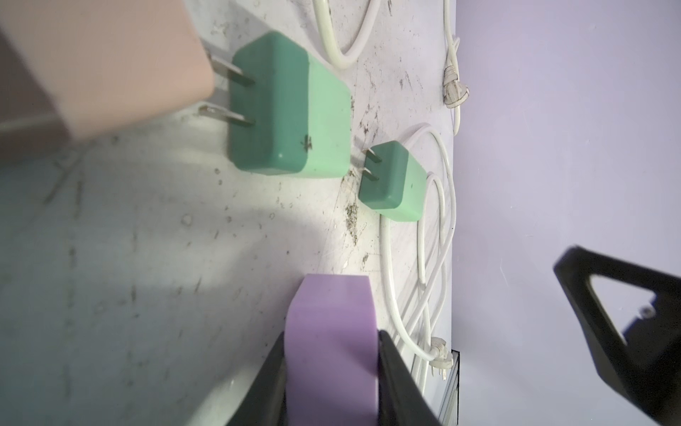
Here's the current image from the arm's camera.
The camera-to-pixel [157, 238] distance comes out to 3in.
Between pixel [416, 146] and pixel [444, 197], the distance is 5in.
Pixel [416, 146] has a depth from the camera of 10in.
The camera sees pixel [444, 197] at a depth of 14in.
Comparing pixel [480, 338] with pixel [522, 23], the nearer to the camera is pixel [522, 23].
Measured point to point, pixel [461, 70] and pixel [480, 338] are 20in apart.
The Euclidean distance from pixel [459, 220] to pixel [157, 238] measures 21in.
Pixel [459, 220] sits 20in from the camera.
